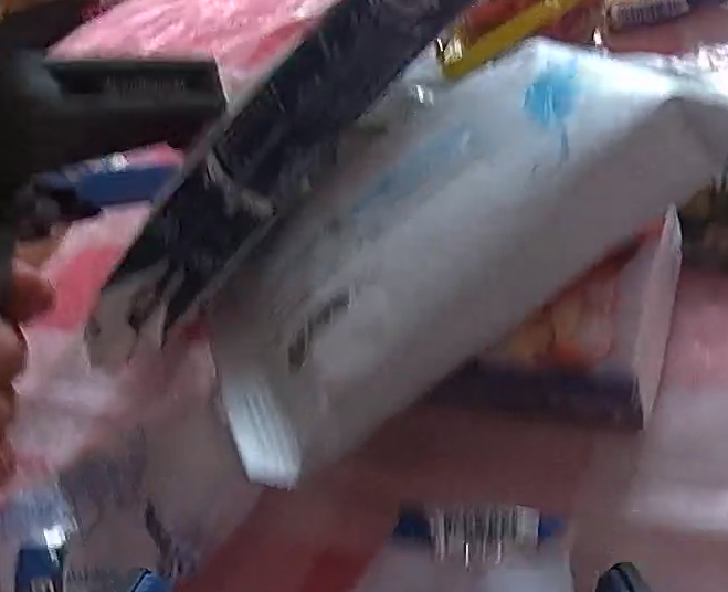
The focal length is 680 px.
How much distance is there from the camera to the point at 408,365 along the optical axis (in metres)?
0.127

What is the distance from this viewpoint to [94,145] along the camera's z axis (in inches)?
7.02

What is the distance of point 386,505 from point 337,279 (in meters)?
0.053

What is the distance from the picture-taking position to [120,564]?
14.9cm

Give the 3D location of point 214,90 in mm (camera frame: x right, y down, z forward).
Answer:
(-45, -64, 199)

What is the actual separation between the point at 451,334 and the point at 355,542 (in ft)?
0.182

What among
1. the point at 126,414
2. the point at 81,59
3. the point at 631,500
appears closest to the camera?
the point at 631,500

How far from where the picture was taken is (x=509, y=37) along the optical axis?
0.684ft

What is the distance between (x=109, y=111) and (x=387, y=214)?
0.085 metres

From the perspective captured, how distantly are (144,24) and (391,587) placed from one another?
138.9 cm

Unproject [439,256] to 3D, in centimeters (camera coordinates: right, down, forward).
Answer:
(1.4, -0.8, 13.1)

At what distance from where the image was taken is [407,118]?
0.578ft

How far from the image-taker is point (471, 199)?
13.7cm

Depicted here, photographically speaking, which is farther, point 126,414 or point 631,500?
point 126,414

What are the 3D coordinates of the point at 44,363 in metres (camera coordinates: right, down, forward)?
(-0.138, 0.025, 0.272)

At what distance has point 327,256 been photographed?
0.150 m

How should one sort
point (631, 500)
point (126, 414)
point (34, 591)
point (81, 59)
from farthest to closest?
point (126, 414), point (81, 59), point (34, 591), point (631, 500)

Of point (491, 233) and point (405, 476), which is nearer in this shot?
point (491, 233)

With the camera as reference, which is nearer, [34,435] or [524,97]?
[524,97]

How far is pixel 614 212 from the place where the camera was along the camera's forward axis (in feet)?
0.433

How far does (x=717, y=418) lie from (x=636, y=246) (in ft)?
0.135

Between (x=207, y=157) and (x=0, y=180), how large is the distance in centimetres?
5.7

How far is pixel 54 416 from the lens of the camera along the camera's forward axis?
0.240 metres
